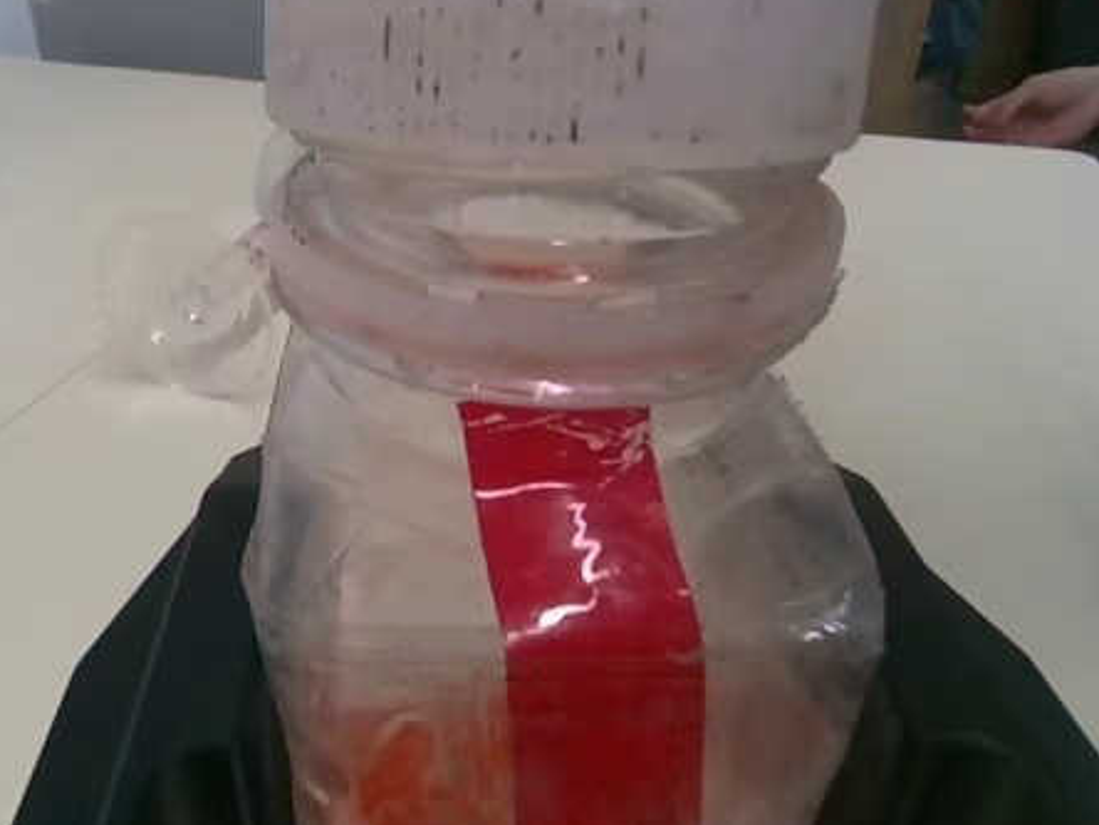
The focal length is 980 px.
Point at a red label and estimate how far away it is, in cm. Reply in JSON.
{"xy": [595, 605], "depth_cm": 5.8}
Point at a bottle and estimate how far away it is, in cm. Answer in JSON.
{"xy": [481, 402], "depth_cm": 6.4}
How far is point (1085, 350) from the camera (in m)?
0.343
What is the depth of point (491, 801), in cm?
6.1
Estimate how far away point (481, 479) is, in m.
0.063
